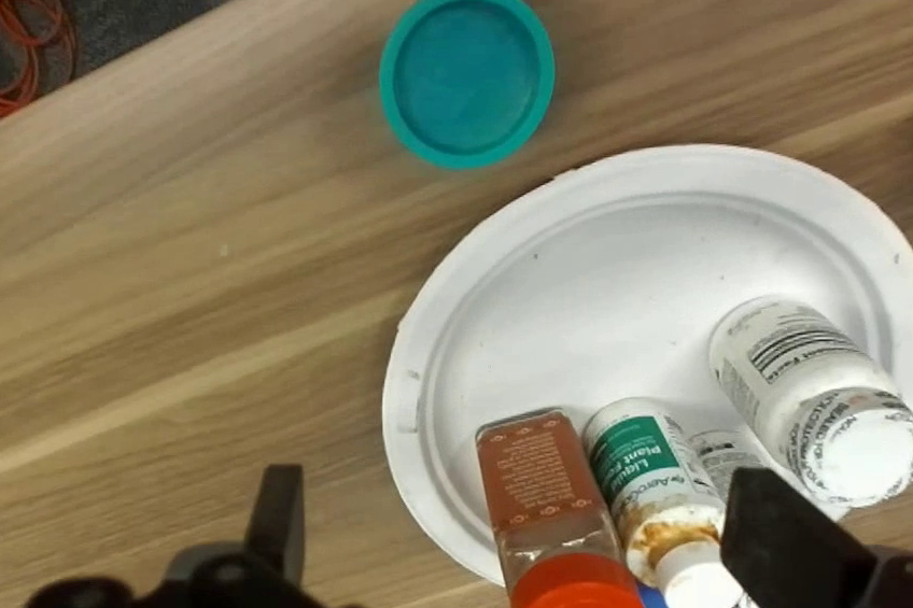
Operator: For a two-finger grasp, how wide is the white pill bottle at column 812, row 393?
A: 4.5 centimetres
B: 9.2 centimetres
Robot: A
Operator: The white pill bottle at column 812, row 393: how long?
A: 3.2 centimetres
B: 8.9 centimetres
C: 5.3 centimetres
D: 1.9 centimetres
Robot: B
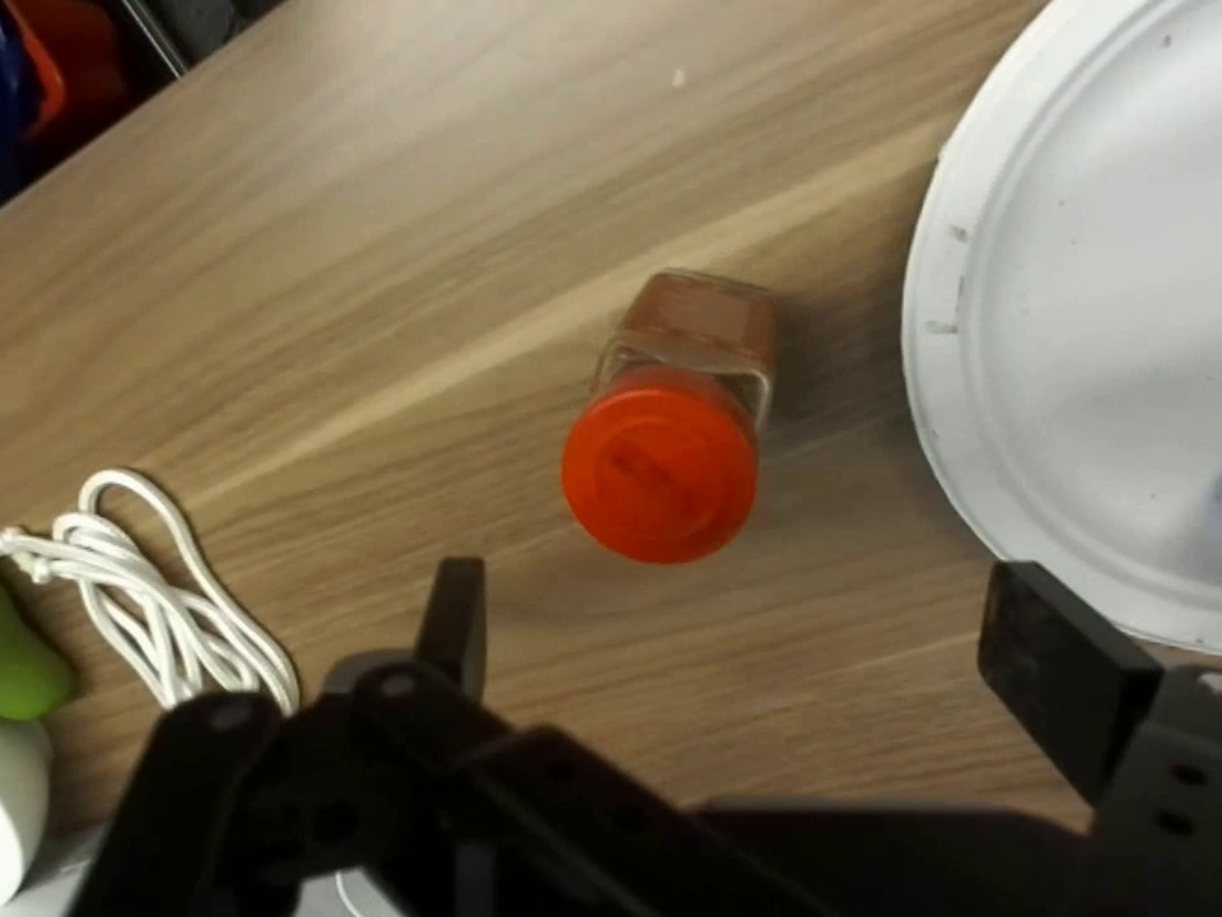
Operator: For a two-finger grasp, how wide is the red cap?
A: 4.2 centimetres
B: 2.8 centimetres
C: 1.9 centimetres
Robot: A
